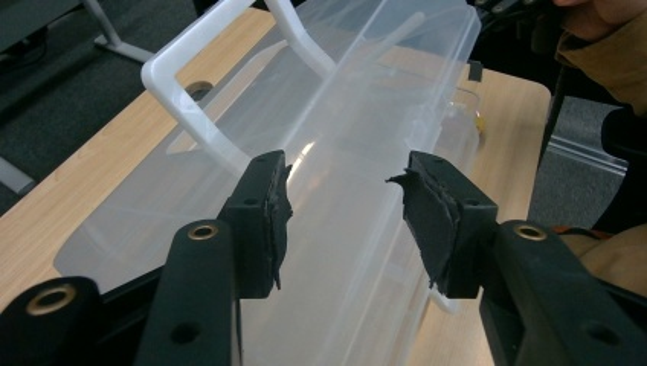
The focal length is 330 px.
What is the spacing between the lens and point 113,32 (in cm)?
161.7

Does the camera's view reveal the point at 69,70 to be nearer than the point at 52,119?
No

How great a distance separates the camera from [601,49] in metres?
0.31

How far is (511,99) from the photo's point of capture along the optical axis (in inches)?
19.95

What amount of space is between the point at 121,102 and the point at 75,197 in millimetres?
1256

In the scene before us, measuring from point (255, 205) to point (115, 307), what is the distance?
1.37 inches

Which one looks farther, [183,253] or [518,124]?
[518,124]

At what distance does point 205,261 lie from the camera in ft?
0.21

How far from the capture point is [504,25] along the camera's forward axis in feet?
0.96

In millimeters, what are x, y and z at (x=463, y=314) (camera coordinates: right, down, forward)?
(145, 137, 343)

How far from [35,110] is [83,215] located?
1.49m

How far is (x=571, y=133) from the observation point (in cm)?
123.4

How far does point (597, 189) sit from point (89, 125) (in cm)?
198.0

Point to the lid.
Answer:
(359, 98)

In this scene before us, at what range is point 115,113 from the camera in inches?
57.13

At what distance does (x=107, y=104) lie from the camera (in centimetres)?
148.4

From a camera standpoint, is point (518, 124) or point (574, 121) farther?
point (574, 121)

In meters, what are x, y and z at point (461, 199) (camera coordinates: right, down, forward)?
(0.034, 0.004, 0.081)
